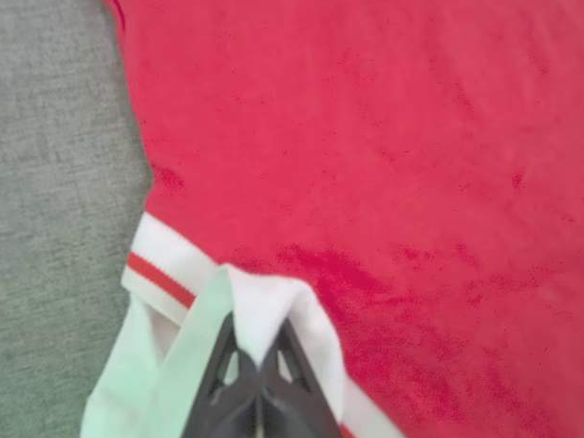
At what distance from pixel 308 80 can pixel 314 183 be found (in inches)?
1.40

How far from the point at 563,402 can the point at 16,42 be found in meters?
0.20

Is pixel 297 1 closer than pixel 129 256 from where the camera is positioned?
No

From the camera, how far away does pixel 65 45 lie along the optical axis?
133 millimetres

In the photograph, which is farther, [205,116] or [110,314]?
[205,116]

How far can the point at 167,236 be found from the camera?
12.3 centimetres

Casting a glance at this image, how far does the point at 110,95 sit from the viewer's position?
0.435 ft

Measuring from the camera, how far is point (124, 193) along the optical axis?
0.13m

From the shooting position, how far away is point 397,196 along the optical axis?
16.0cm

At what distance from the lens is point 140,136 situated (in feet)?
0.43

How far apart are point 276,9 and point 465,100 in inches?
2.99

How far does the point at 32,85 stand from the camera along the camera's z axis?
5.02 inches

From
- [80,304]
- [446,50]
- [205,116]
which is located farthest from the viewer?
[446,50]

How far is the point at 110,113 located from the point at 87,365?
0.229 feet

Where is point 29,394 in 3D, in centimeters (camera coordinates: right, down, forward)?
(-6.6, 4.4, 11.0)

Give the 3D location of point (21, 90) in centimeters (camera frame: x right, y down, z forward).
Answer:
(-7.5, -3.6, 12.6)

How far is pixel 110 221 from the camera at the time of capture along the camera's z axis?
125 millimetres

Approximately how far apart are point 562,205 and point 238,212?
12.3 cm

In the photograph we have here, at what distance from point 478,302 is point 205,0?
5.17 inches

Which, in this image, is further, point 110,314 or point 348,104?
point 348,104

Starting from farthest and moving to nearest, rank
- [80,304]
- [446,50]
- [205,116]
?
[446,50], [205,116], [80,304]

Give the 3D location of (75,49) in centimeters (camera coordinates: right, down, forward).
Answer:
(-6.2, -4.9, 13.3)

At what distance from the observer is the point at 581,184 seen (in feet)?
0.60
